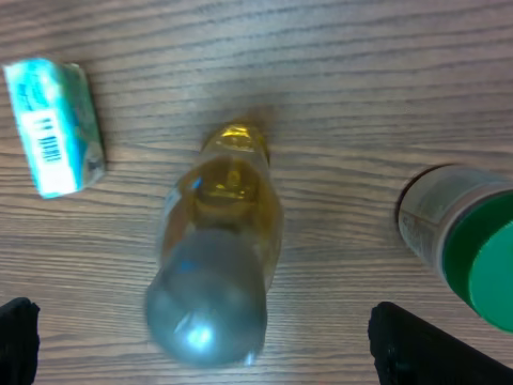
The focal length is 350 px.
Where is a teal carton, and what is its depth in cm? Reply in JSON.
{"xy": [52, 106], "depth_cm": 18.9}
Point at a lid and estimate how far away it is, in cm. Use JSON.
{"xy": [501, 242], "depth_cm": 15.1}
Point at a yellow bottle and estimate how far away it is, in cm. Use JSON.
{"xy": [221, 225], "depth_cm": 9.9}
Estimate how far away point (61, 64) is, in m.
0.194
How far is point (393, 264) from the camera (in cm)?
24.6
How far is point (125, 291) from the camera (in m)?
0.275
